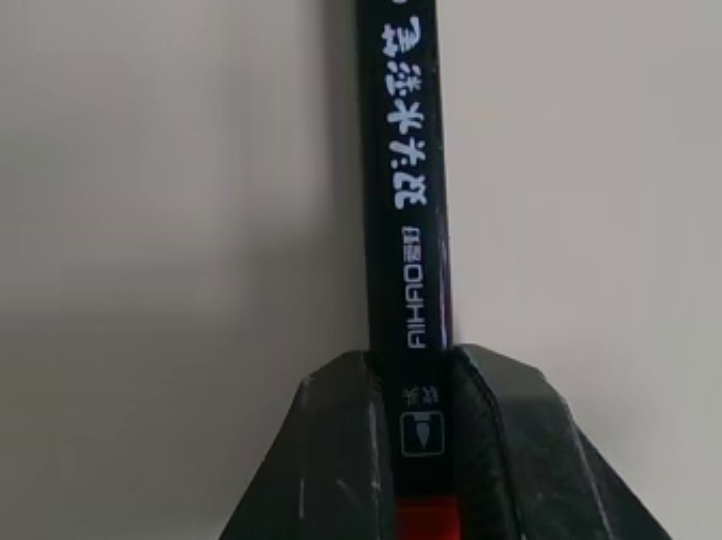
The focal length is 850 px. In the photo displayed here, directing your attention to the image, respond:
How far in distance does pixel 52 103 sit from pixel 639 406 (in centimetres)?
8.2

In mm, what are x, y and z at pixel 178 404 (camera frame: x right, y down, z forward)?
(-22, 16, 100)

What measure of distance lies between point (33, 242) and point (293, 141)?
0.033 metres

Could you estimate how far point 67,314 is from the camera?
9.9cm

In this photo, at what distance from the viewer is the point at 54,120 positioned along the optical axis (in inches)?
3.82

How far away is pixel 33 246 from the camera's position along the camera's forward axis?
98 mm

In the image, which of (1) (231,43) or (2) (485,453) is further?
(1) (231,43)

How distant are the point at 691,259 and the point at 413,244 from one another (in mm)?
40

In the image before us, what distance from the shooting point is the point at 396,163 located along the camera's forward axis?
95 millimetres

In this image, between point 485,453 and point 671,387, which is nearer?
point 485,453

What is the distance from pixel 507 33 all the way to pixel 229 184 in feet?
0.124

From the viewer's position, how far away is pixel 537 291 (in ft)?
0.347

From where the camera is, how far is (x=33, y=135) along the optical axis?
97 mm

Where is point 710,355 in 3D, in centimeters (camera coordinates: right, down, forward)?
(4.6, 1.1, 11.1)

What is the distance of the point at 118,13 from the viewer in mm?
96

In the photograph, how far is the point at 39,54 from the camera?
0.096m

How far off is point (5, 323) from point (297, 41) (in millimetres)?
48

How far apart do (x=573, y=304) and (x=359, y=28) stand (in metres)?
0.043

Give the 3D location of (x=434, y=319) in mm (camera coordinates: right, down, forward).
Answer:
(8, 5, 92)

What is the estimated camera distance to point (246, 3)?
98 mm
